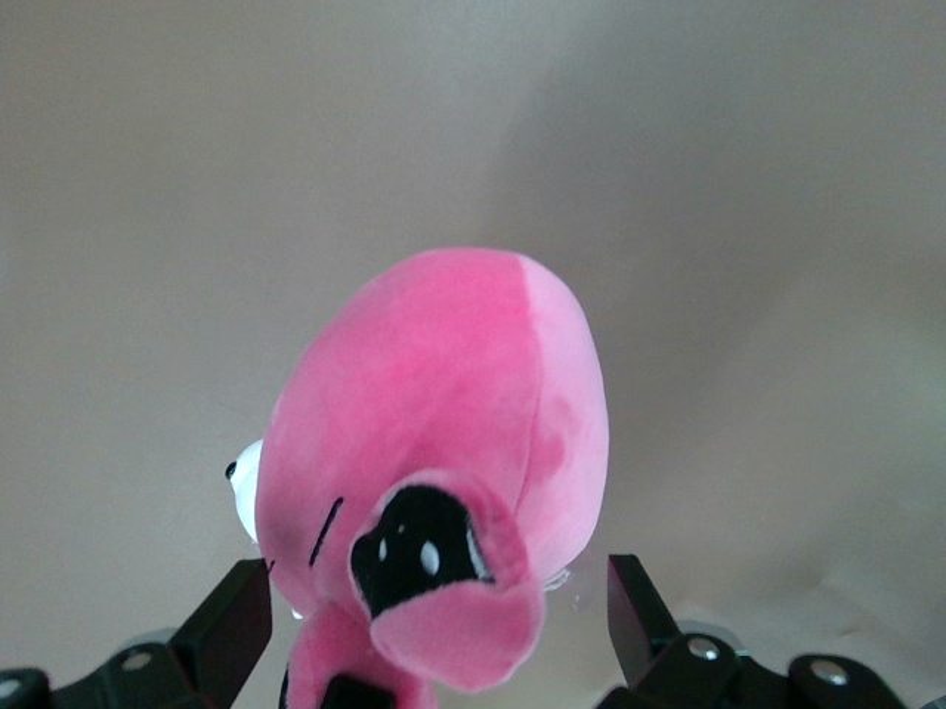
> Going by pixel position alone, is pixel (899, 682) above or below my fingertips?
below
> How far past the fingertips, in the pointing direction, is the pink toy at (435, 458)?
7 mm
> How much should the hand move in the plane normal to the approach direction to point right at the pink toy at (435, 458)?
left: 1 mm; up: 29 mm
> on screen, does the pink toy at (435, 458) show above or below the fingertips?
above
